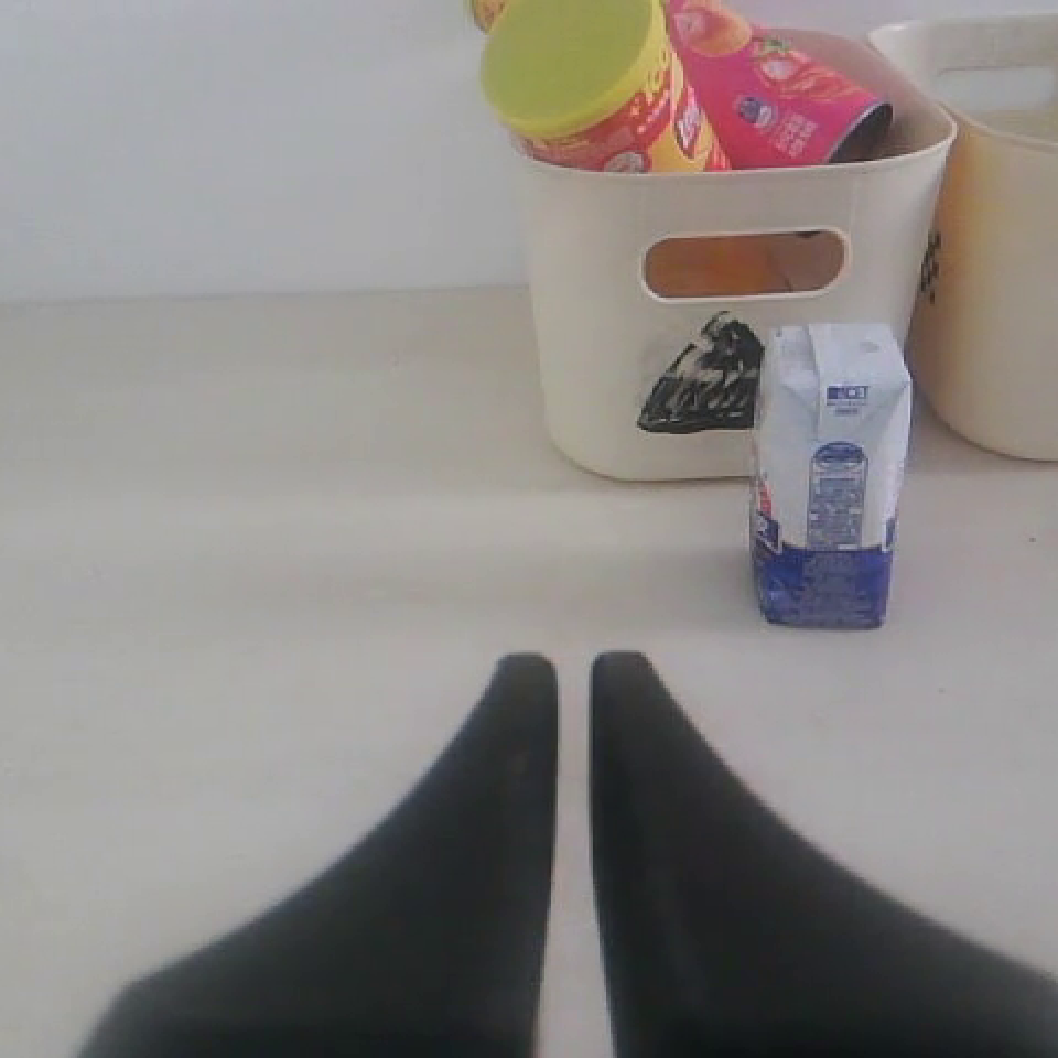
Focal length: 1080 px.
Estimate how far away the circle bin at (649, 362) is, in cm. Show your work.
True size ~ 17.8 cm
Edge pixels: (541, 359), (943, 167)
Size in the image = sqrt((943 - 541)**2 + (359 - 167)**2) = 445 px
Distance from the camera = focal length * true size / size in the image = 1080 * 17.8 / 445 = 43.2 cm
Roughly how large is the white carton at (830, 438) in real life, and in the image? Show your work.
True size ~ 10.8 cm
Edge pixels: (818, 624), (839, 325)
Size in the image = sqrt((839 - 818)**2 + (624 - 325)**2) = 300 px
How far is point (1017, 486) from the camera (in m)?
0.48
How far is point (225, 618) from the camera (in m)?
0.42
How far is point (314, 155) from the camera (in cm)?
64.2
